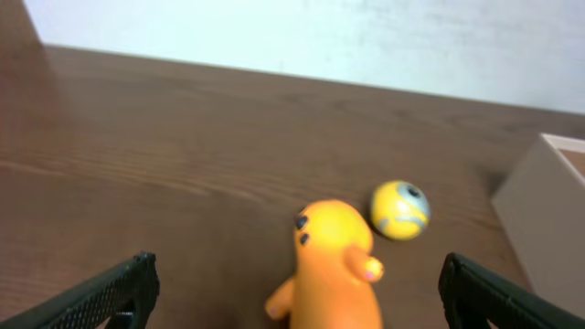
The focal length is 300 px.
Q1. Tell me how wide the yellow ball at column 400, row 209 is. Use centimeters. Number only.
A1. 5.4

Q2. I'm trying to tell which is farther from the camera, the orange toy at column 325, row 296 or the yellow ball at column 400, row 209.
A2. yellow ball

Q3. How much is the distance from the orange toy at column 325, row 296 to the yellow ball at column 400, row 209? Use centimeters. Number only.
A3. 12.0

